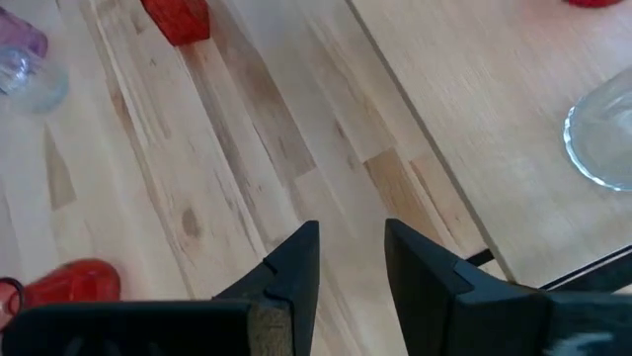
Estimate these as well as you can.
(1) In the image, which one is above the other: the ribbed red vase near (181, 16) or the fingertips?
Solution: The ribbed red vase near (181, 16).
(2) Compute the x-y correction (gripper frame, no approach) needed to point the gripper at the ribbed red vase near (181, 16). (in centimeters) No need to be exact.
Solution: 17 centimeters to the left, 10 centimeters up.
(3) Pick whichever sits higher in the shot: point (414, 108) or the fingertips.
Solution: Point (414, 108).
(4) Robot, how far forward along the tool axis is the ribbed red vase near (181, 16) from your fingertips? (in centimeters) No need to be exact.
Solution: ~31 centimeters.
